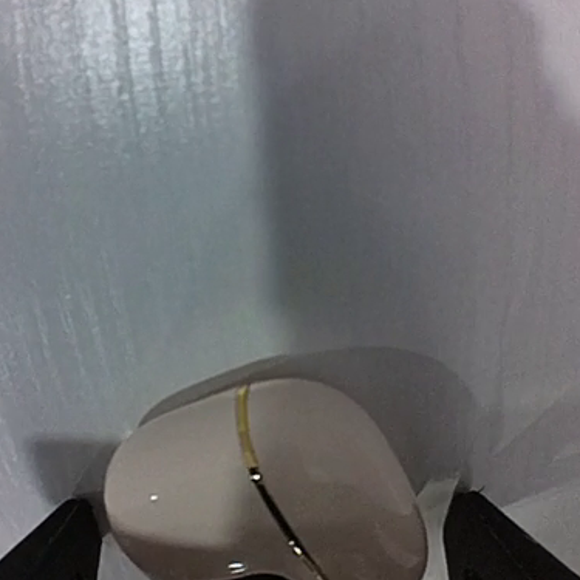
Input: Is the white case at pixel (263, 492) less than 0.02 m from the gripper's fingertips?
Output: No.
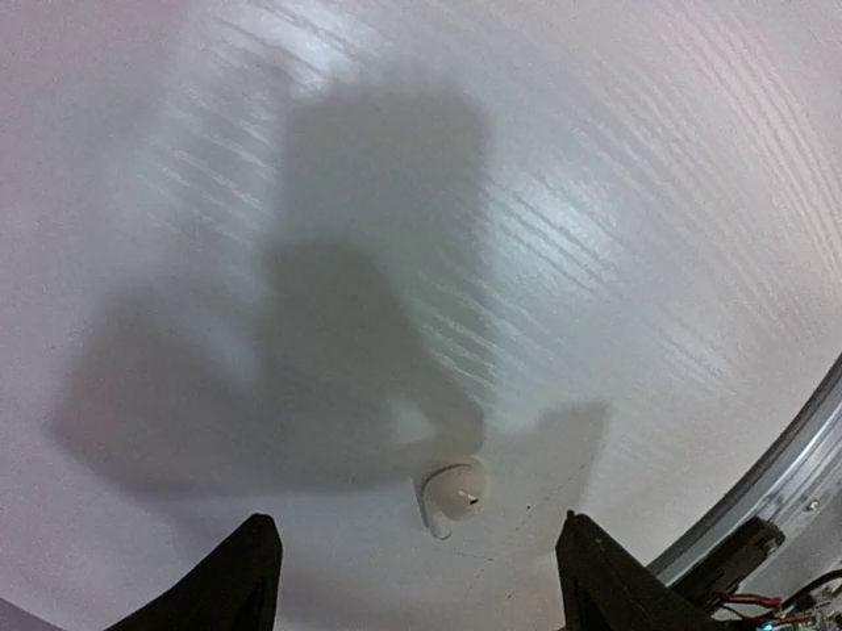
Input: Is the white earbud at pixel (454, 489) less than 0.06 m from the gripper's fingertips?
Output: Yes.
